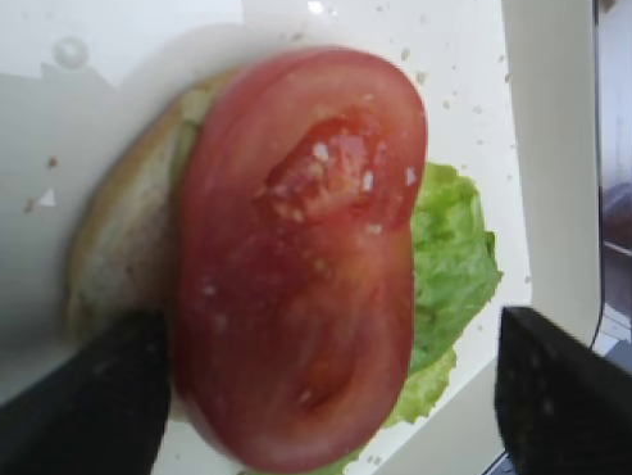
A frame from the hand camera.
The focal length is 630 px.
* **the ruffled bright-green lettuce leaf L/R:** Right
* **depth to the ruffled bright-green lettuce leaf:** 16.8 centimetres
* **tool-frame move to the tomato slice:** Left: 0.6 centimetres; up: 1.3 centimetres; forward: 1.6 centimetres
